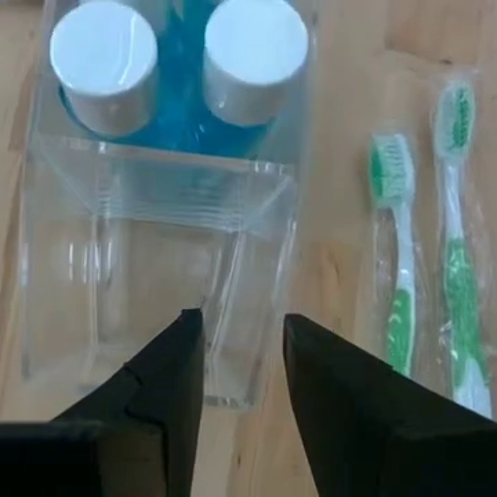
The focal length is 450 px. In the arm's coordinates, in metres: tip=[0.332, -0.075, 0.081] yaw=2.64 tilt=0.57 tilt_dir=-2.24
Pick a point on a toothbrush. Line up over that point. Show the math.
Toothbrush: pixel (456, 108)
Spot straight below the gripper: (210, 338)
Offset right in the image ≈ 0.113 m
Offset up in the image ≈ 0.104 m
Image right, in the arm's axes = (cos(yaw), sin(yaw)) = (cos(2.64), sin(2.64)) = (-0.877, 0.481)
Image up, in the arm's axes = (-sin(yaw), cos(yaw)) = (-0.481, -0.877)
Move = offset right × image right + offset up × image up = 0.113 × (-0.877, 0.481) + 0.104 × (-0.481, -0.877) = (-0.149, -0.037) m
Goal = tip + move = (0.332, -0.075) + (-0.149, -0.037) = (0.183, -0.112) m
Distance to move = √((-0.149)² + (-0.037)²) = 0.154 m
Already lined up (within 0.02 m)? 0.154 ≥ 0.02, so no
